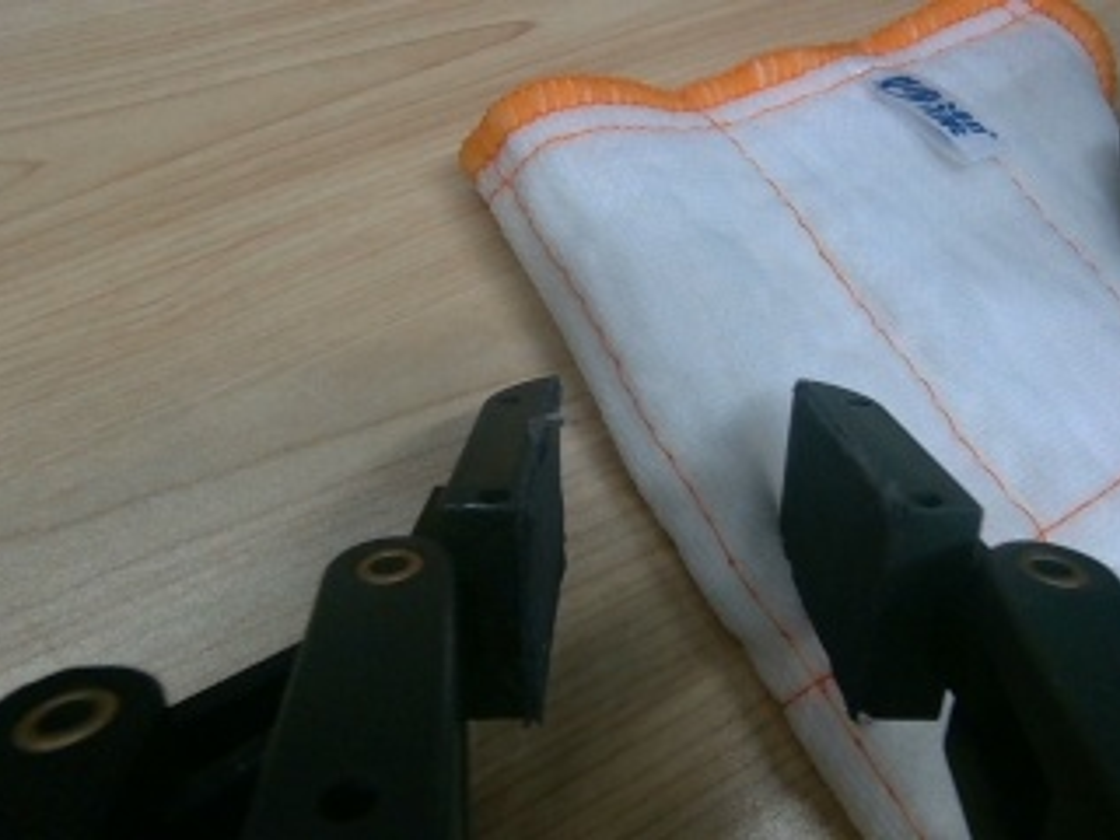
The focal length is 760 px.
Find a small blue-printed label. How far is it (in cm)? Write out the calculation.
Pixel: (922, 99)
Edge pixels: (889, 74), (988, 157)
Size in the image = √((988 − 889)² + (157 − 74)²) = 129 px
Actual size ≈ 2.5 cm
Depth = focal length × actual size / size in the image = 760 × 2.5 / 129 = 14.7 cm
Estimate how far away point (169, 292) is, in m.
0.117
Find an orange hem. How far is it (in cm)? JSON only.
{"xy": [558, 96], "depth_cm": 12.5}
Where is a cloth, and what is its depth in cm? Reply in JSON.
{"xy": [771, 232], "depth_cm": 12.7}
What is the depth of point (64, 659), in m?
0.094
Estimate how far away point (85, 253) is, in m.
0.118
